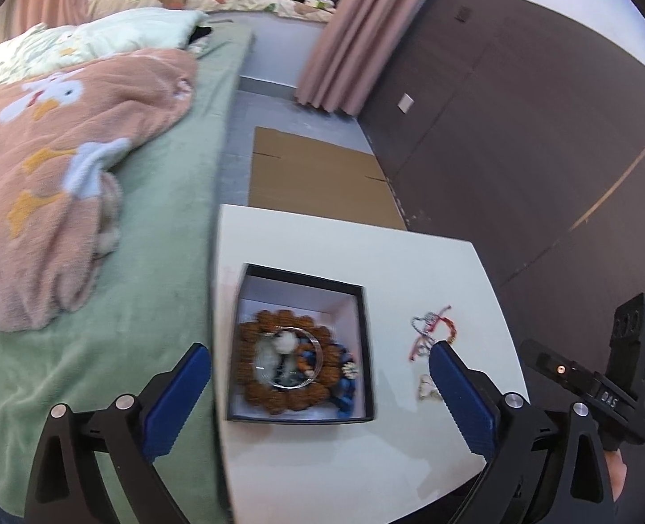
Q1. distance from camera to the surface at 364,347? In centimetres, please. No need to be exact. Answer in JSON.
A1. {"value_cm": 21}

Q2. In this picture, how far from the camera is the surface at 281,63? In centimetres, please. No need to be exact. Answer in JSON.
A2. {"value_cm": 133}

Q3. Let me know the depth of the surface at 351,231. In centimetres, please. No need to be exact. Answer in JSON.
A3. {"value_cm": 37}

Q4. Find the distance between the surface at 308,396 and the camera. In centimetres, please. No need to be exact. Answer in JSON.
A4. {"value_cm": 20}

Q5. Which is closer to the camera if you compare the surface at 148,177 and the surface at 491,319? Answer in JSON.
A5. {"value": "surface at 148,177"}

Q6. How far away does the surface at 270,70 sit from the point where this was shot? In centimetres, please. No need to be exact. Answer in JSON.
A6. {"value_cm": 136}

